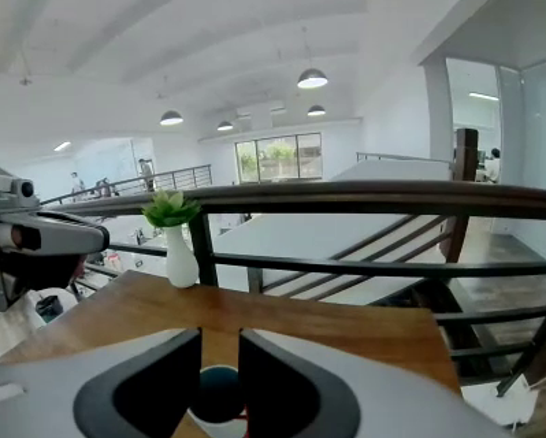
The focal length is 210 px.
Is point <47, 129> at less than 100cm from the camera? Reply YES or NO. NO
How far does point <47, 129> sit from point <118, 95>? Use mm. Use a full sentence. The vector from point <118, 95> to point <47, 129> has a length of 2066mm.
